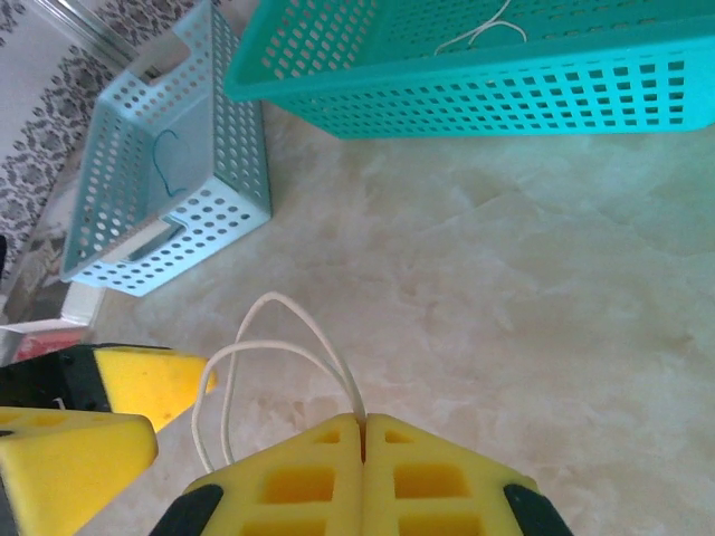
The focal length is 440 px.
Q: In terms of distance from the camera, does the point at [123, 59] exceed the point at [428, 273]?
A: Yes
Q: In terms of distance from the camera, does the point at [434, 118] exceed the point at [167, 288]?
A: No
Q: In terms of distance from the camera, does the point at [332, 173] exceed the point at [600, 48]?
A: Yes
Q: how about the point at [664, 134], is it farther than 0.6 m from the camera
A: No
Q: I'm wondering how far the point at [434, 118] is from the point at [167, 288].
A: 0.324 m
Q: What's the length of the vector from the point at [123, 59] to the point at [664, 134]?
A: 0.785 m
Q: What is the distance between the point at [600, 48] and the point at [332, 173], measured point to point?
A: 0.249 m
